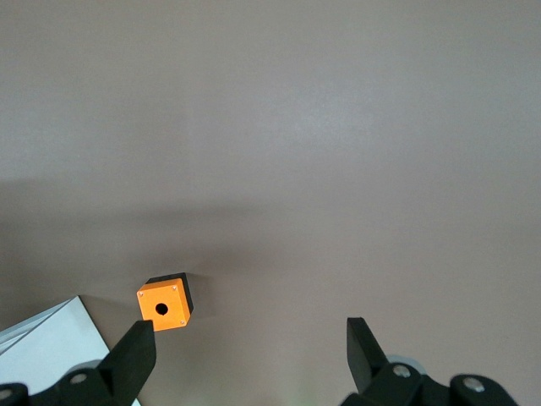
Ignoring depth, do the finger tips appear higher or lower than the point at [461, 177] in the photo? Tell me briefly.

In the photo, the finger tips appear lower than the point at [461, 177].

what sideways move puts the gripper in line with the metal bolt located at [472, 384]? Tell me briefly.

Should be 6.9 centimetres to the right.

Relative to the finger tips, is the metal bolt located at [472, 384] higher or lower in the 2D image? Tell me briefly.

The metal bolt located at [472, 384] is lower in the 2D image.

